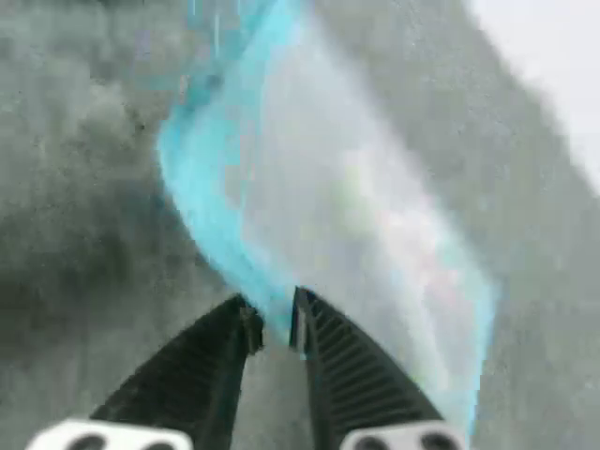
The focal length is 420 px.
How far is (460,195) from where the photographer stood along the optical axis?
0.31 metres

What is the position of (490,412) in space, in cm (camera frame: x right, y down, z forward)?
(10.9, 11.1, 25.3)

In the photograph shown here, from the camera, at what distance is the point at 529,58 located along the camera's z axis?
0.40 meters

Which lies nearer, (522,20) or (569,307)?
(569,307)

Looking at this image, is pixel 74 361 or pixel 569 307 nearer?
pixel 74 361

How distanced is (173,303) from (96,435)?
0.13 metres

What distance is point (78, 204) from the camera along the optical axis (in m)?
0.20

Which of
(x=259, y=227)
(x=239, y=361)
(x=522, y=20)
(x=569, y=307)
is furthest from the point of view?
(x=522, y=20)

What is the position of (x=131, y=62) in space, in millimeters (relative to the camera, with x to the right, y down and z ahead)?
(-99, -91, 238)

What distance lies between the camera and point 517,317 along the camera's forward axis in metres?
0.29

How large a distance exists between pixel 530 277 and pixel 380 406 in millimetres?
266

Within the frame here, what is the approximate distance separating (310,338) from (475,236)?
228 mm

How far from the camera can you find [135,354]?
187 millimetres

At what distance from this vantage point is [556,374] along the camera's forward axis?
28.3 cm

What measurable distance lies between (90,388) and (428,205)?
8.97 inches

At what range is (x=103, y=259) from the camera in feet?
0.64

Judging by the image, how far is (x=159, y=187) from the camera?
22.0 cm

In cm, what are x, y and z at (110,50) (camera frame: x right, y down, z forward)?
(-11.0, -9.7, 23.5)

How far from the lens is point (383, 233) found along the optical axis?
0.27m

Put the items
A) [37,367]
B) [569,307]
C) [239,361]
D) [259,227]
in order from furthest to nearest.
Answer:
[569,307]
[259,227]
[37,367]
[239,361]

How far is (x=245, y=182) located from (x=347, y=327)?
0.490 feet

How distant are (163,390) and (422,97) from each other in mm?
304

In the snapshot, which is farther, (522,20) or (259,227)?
(522,20)
